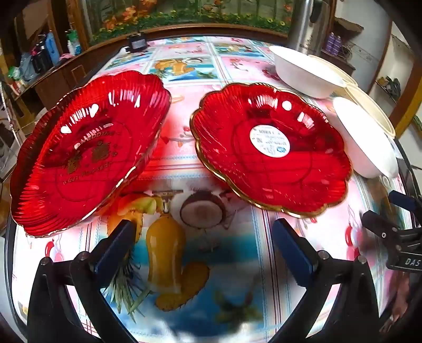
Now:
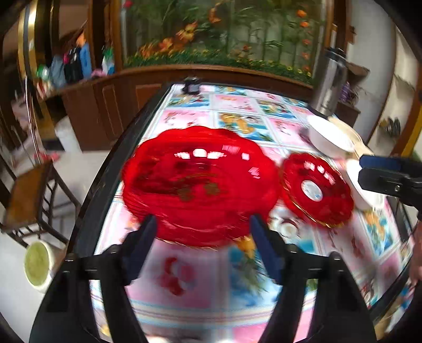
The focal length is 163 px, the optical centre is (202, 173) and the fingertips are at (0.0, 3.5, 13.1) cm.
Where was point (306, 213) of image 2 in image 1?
[231, 185]
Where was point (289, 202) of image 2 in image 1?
[202, 162]
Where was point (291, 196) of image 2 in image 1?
[203, 153]
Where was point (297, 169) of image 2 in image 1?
[244, 108]
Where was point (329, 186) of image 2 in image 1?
[305, 133]
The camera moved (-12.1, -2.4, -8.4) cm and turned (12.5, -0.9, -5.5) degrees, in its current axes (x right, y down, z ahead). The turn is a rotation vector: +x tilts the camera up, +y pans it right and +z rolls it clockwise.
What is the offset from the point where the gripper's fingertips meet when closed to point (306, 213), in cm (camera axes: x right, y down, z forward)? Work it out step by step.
Match in image 1: (231, 185)
Lens distortion: too large to triangulate
Depth ≈ 19.0 cm
Right of the camera ≈ 14.5 cm
Down from the camera ≈ 5.7 cm
From the fingertips = (right, down, depth) − fingertips = (14.5, 5.7, 19.0) − (0.0, 3.5, 13.1) = (14.5, 2.2, 5.9) cm
Between the fingers? no
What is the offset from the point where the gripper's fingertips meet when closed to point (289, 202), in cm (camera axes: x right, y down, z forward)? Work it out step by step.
Match in image 1: (202, 162)
Lens distortion: too large to triangulate
Depth ≈ 21.0 cm
Right of the camera ≈ 12.5 cm
Down from the camera ≈ 4.2 cm
From the fingertips = (right, down, depth) − fingertips = (12.5, 4.2, 21.0) − (0.0, 3.5, 13.1) = (12.5, 0.7, 7.9) cm
Between the fingers? no
